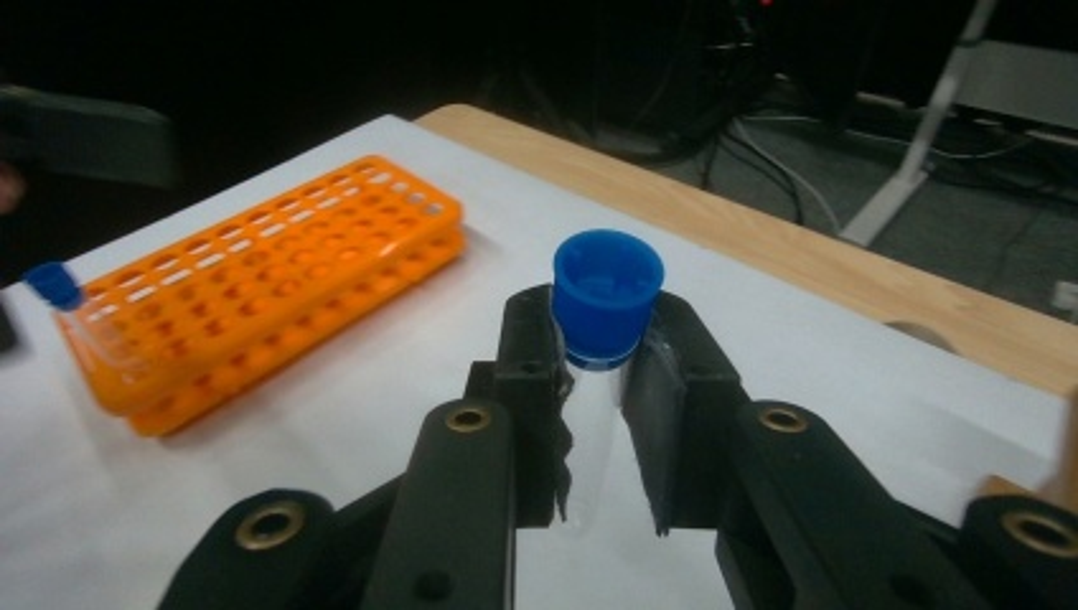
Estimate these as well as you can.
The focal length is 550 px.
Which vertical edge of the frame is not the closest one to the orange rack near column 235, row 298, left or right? right
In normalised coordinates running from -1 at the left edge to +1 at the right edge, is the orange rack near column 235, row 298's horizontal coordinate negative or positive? negative
